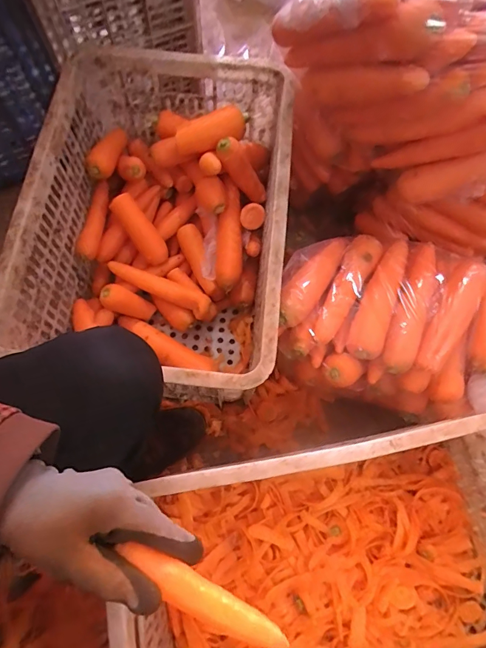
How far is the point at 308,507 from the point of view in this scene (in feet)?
2.066

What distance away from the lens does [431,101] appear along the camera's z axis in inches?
18.78

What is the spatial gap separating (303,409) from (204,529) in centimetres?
26.0

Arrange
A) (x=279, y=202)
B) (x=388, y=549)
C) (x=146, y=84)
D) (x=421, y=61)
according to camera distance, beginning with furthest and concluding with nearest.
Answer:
(x=146, y=84)
(x=388, y=549)
(x=279, y=202)
(x=421, y=61)

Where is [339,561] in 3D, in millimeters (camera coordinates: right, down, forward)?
(143, 354, 607)

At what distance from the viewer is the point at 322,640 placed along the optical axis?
0.598 metres

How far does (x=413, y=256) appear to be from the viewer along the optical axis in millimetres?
609

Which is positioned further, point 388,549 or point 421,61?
point 388,549

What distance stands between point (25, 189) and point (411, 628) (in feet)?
2.757

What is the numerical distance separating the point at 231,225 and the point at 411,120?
31.5 centimetres

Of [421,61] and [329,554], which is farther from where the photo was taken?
[329,554]

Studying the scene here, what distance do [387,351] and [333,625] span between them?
1.368 feet

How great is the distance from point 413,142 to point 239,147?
0.251m

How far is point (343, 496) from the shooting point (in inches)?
25.58

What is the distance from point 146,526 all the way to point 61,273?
1.572 feet

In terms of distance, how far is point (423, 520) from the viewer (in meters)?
0.647

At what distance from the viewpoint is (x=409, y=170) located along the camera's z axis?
577 millimetres

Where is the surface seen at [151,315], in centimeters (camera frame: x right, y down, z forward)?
(-17.1, -1.6, 75.0)

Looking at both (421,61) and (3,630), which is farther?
(3,630)

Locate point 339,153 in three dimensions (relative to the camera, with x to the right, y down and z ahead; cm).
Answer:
(15.5, -27.4, 65.3)

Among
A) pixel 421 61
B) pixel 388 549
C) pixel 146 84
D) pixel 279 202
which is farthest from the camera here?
pixel 146 84

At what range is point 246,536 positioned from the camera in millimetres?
593

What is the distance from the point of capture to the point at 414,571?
626 mm
